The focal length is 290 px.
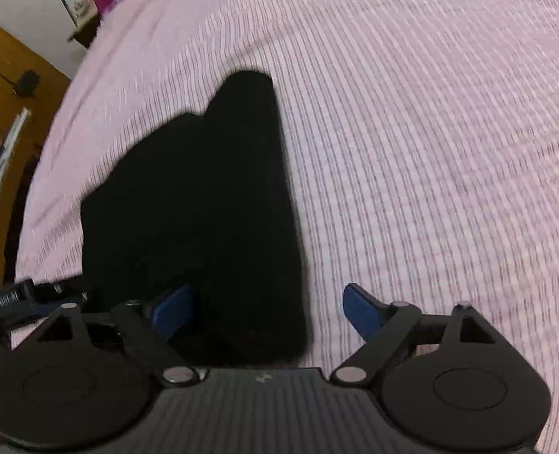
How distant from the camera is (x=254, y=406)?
0.161ft

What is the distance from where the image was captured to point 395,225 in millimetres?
194

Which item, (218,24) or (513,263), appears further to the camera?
(218,24)

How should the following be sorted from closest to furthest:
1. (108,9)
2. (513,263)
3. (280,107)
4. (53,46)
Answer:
(513,263), (280,107), (108,9), (53,46)

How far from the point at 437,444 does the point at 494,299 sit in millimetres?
162

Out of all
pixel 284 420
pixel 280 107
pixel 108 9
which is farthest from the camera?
pixel 108 9

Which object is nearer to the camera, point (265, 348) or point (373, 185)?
point (265, 348)

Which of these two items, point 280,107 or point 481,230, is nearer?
point 481,230

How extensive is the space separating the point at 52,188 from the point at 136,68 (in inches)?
12.34

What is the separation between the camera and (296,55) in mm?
286

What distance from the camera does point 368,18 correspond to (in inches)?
10.34

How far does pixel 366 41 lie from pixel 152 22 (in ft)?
2.08

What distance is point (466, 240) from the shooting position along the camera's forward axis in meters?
0.17

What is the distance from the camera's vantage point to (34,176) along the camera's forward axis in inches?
25.39

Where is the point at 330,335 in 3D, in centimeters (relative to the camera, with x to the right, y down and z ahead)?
(3.4, 7.1, 18.1)

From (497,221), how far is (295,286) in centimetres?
15.2

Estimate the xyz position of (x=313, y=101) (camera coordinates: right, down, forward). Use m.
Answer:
(0.033, -0.118, 0.256)

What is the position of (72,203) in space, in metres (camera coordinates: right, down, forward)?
(-0.329, -0.037, 0.380)

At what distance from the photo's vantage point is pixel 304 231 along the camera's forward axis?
22.1 centimetres

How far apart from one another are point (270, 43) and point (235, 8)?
17.7 centimetres

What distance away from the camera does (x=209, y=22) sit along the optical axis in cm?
40.9

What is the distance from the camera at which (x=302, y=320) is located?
0.18 meters

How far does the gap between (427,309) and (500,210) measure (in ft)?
0.29
